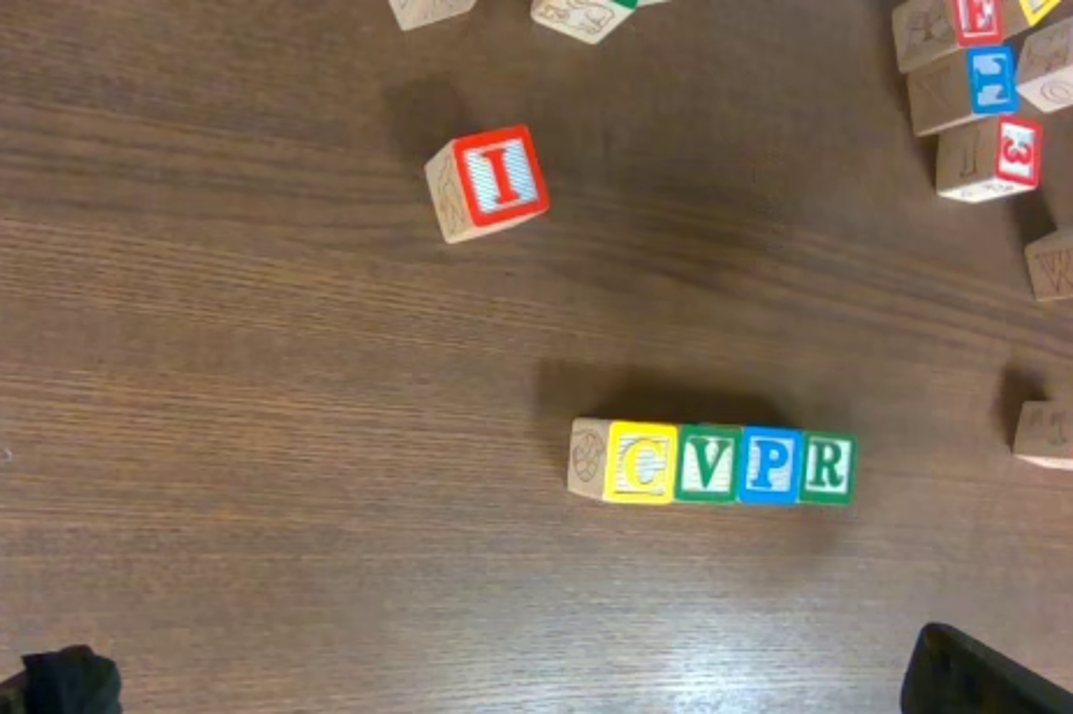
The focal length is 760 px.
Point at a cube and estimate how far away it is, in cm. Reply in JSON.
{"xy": [490, 188], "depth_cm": 25.5}
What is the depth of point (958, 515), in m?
0.39
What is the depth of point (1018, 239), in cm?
39.4
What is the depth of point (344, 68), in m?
0.27
